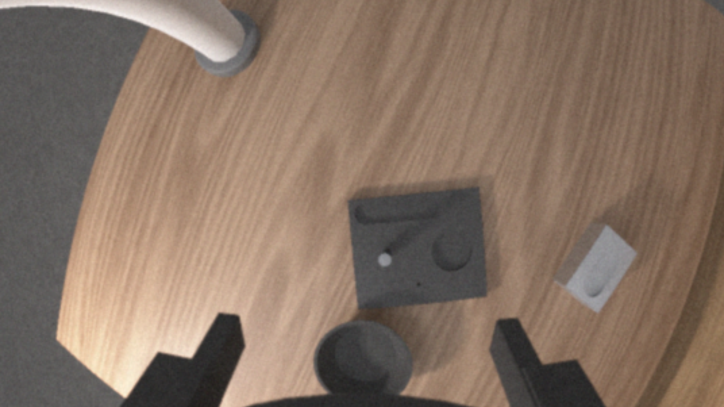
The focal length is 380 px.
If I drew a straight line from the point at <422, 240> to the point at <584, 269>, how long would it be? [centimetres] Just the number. 19
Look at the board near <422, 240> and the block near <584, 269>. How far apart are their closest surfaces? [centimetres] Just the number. 8
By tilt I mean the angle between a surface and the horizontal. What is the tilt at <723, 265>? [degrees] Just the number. 90
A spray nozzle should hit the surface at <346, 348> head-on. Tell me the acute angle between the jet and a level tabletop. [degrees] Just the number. 90
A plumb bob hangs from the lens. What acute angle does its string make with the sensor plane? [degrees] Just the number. 84
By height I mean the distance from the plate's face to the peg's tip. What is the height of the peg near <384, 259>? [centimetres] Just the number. 4
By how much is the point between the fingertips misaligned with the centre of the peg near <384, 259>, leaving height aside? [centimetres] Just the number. 1
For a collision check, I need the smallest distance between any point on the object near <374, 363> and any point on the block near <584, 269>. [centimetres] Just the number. 18
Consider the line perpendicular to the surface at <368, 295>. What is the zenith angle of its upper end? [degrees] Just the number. 0
